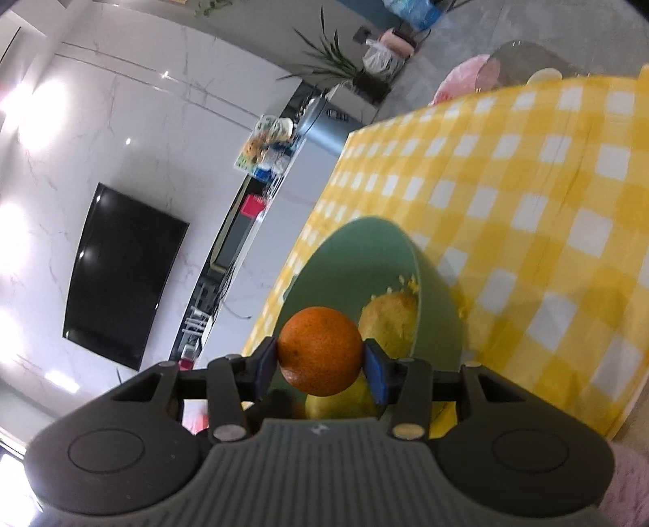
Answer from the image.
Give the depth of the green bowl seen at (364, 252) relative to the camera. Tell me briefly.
Measured from the camera, the green bowl seen at (364, 252) is 268 millimeters away.

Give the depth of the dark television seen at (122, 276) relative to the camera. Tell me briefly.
Measured from the camera, the dark television seen at (122, 276) is 1724 millimeters away.

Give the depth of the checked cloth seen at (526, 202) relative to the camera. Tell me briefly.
Measured from the camera, the checked cloth seen at (526, 202) is 187 millimeters away.

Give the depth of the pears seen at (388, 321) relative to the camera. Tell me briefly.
Measured from the camera, the pears seen at (388, 321) is 208 millimeters away.

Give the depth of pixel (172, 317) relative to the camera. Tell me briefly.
Measured from the camera, pixel (172, 317) is 1999 millimeters away.

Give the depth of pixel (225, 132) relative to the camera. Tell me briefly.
Measured from the camera, pixel (225, 132) is 1743 millimeters away.

